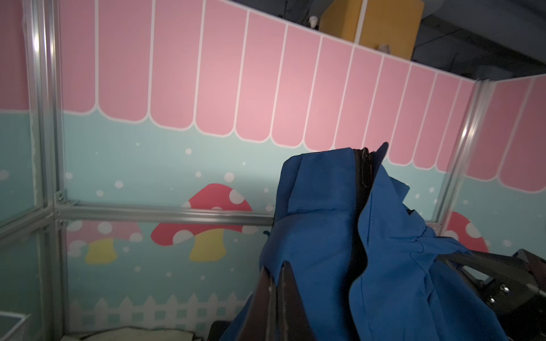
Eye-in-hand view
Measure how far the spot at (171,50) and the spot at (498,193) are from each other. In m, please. About 1.018 m.
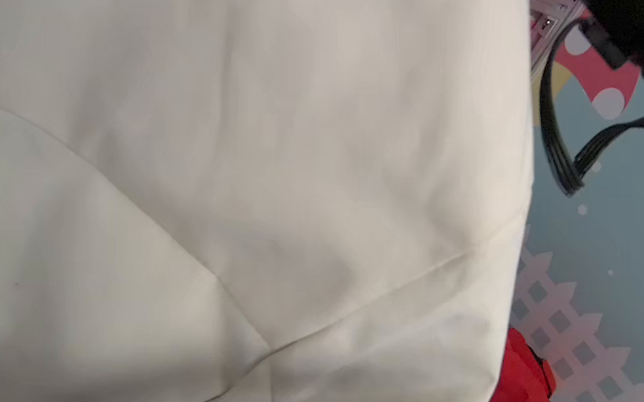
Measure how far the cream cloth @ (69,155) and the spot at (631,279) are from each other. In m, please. About 0.716 m.
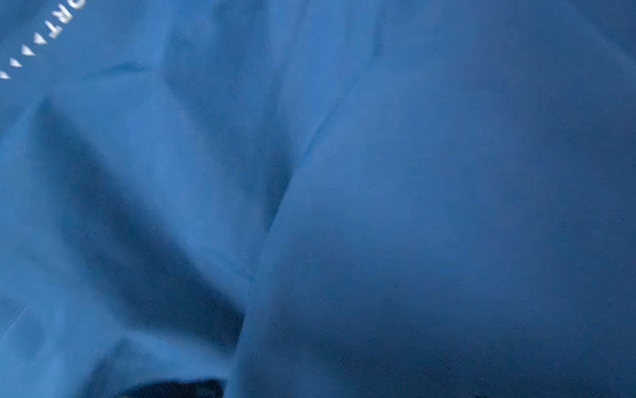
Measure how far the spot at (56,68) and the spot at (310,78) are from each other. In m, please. About 0.109 m.
